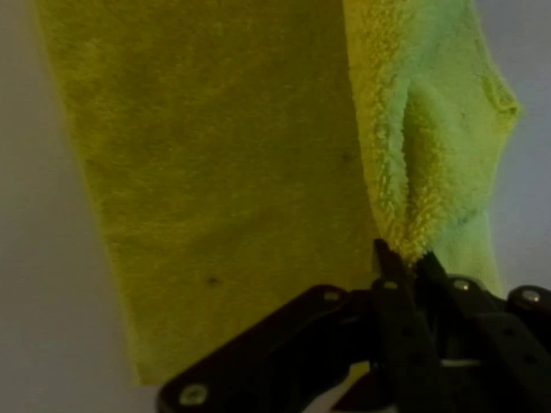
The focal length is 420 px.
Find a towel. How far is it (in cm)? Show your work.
Pixel: (217, 101)
Edges: (89, 193), (498, 78)
Apparent size = sqrt((498 - 89)^2 + (193 - 78)^2) = 425 px
Real size ≈ 21.5 cm
Distance = focal length * real size / apparent size = 420 * 21.5 / 425 = 21.2 cm
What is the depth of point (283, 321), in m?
0.108
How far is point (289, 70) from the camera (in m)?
0.201
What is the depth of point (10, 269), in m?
0.244
